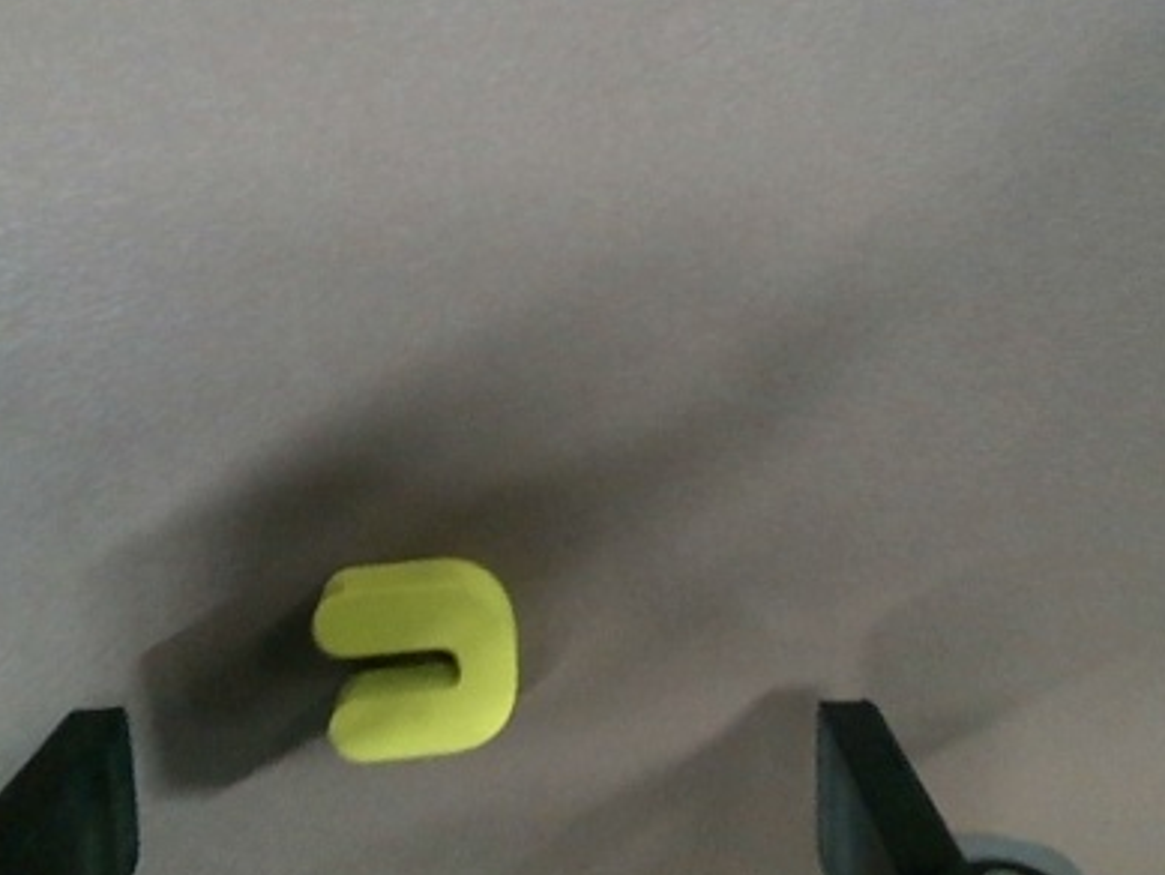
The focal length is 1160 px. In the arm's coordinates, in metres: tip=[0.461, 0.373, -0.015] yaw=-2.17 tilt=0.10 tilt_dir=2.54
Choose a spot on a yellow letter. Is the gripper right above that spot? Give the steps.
Yellow letter: at (420, 660)
Going straight down, the gripper lands at: (478, 720)
Offset right in the picture ≈ -0.006 m
Offset up in the picture ≈ 0.016 m
Picture right, in the arm's axes = (cos(yaw), sin(yaw)) = (cos(-2.17), sin(-2.17)) = (-0.564, -0.826)
Picture up, in the arm's axes = (-sin(yaw), cos(yaw)) = (0.826, -0.564)
Move = offset right * picture right + offset up * picture up = -0.006 * (-0.564, -0.826) + 0.016 * (0.826, -0.564) = (0.017, -0.004) m
Target = tip + move = (0.461, 0.373) + (0.017, -0.004) = (0.478, 0.369) m
Length of the move = sqrt(0.017^2 + (-0.004)^2) = 0.017 m
Lined up (within 0.02 m)? 0.017 < 0.02, so yes
